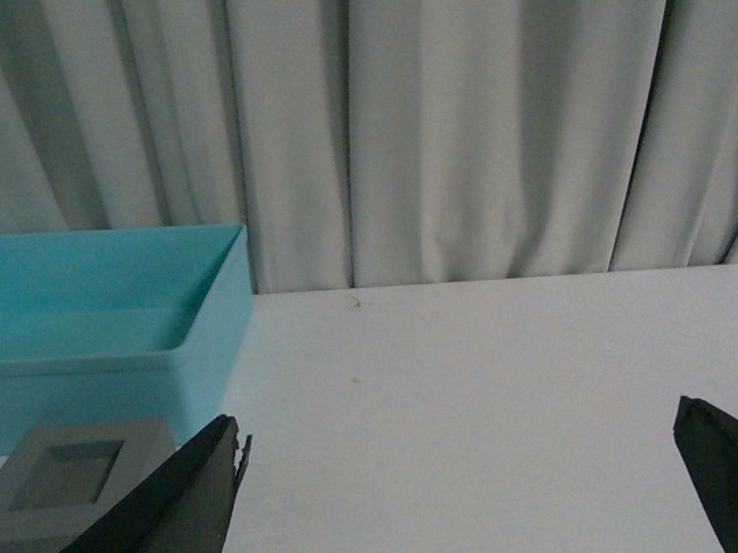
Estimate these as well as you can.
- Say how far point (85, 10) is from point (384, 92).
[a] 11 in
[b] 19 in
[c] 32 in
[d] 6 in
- a
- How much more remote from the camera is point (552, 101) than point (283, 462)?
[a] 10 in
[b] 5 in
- b
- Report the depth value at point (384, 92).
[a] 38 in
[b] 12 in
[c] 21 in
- c
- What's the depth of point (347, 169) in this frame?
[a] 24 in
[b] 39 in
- a
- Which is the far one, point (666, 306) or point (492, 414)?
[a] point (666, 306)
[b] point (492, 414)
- a
